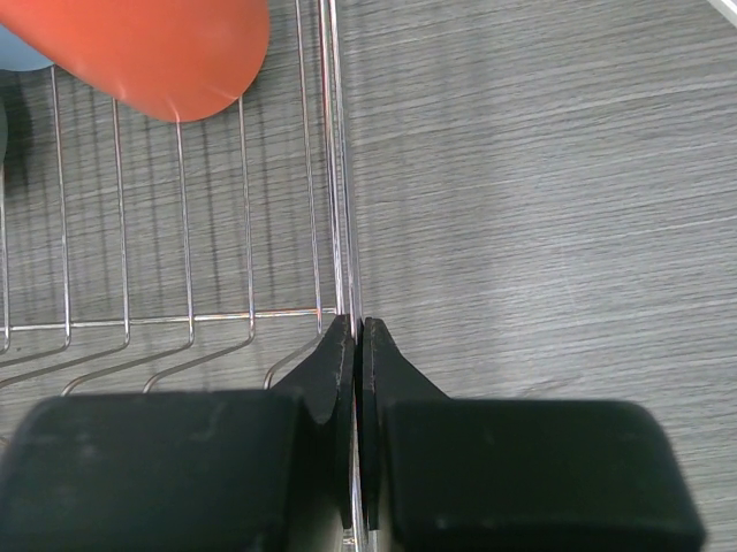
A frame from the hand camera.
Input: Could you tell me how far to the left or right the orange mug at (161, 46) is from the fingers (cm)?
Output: 6.8 cm left
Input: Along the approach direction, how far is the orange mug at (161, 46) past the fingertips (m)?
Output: 0.075 m
